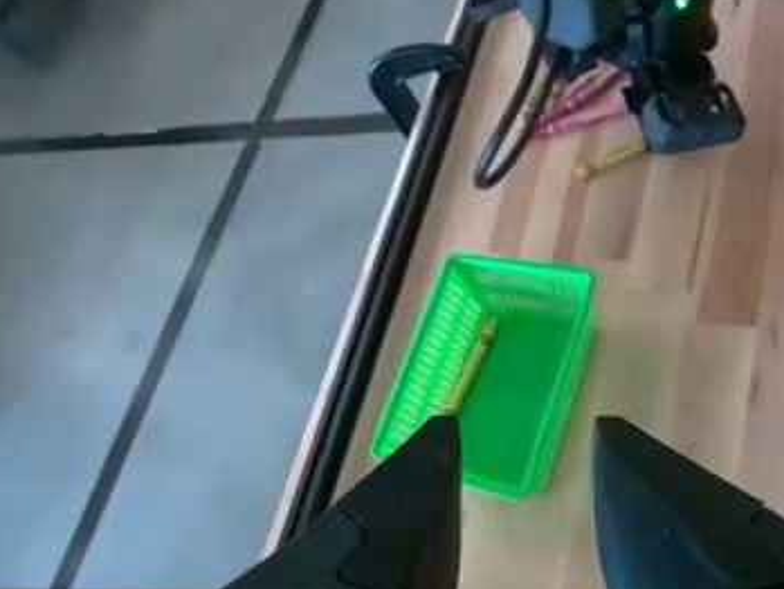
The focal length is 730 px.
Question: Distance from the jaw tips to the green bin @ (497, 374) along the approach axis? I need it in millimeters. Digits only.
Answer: 381

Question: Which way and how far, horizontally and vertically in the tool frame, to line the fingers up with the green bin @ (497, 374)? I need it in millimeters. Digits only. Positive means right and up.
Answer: 10, -153

